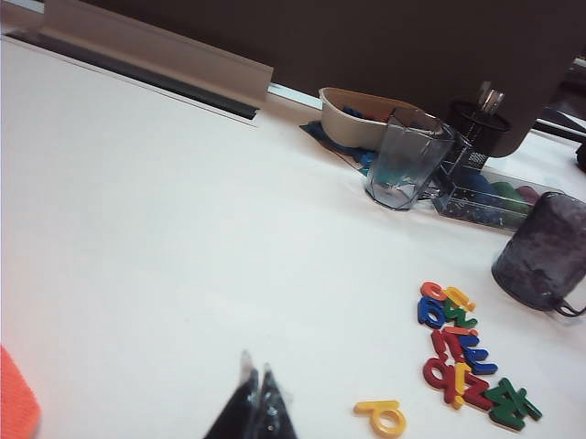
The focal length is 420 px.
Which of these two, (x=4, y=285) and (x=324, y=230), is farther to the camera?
(x=324, y=230)

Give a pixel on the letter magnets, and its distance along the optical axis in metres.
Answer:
(467, 358), 0.335 metres

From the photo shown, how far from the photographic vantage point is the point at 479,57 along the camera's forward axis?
2.017 feet

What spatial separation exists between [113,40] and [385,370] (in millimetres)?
639

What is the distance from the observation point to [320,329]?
321 millimetres

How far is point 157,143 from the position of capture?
1.557ft

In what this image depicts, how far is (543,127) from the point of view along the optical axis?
104.6cm

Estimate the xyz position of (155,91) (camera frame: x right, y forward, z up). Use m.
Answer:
(-0.201, 0.587, 0.179)

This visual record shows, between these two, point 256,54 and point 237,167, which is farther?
point 256,54

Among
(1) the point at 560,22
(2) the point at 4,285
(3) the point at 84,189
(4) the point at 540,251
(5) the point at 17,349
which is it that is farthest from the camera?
(1) the point at 560,22

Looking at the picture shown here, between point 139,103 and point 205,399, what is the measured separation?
416 millimetres

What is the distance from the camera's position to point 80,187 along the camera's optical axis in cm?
37.3

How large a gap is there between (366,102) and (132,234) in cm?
43.1

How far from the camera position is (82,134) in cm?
44.4

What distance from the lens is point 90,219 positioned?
1.131 feet

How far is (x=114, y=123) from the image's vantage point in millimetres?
481

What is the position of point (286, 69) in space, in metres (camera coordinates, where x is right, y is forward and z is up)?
(-0.020, 0.682, 0.243)

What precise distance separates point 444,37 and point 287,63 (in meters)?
0.239
